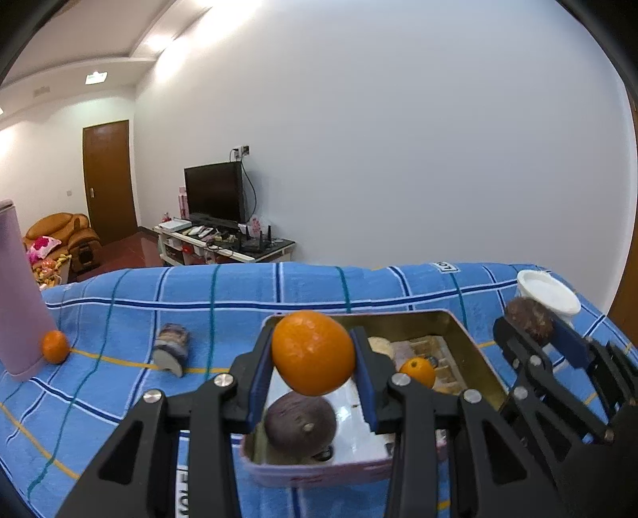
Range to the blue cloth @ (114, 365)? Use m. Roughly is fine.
0.20 metres

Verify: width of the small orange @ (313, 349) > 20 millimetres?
yes

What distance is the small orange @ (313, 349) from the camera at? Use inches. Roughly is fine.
4 inches

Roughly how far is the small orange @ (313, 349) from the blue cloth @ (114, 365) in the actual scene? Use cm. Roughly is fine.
27 centimetres

